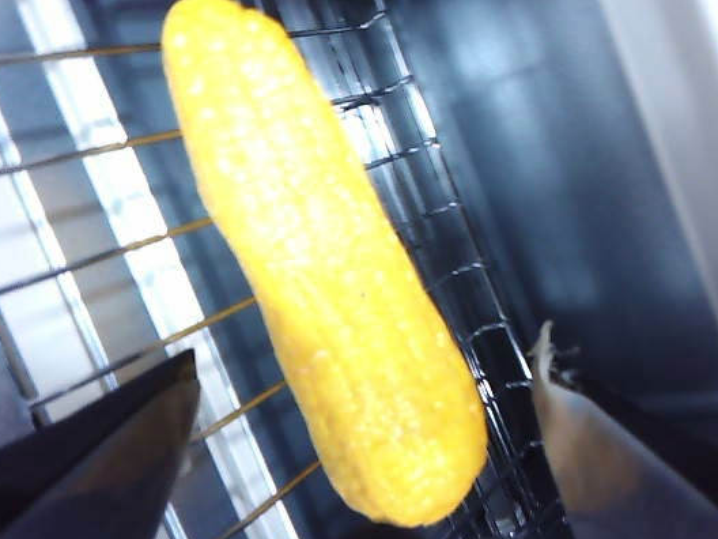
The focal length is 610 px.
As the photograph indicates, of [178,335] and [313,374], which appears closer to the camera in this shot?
[313,374]

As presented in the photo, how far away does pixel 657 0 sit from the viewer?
8.5 centimetres

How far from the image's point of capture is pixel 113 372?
206 mm

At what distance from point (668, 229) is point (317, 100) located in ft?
0.530

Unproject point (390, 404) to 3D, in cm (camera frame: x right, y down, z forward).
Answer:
(0.7, 3.0, 13.6)

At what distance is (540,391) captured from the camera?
0.417 ft

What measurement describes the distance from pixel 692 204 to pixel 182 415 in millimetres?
95

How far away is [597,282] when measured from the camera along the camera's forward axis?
262 millimetres

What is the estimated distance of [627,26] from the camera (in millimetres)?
89

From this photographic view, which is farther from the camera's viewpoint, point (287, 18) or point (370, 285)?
point (287, 18)

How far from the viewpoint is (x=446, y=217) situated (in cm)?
29.1

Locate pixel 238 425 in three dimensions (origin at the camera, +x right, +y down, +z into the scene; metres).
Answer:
(-0.042, 0.054, 0.218)

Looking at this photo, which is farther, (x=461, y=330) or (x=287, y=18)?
(x=461, y=330)

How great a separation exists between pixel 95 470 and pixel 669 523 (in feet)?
0.263

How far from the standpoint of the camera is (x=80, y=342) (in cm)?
20.5

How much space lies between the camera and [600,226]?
25.4cm

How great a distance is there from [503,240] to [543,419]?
16.7cm

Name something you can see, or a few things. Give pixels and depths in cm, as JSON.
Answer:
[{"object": "corn", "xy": [320, 275], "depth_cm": 13.7}]
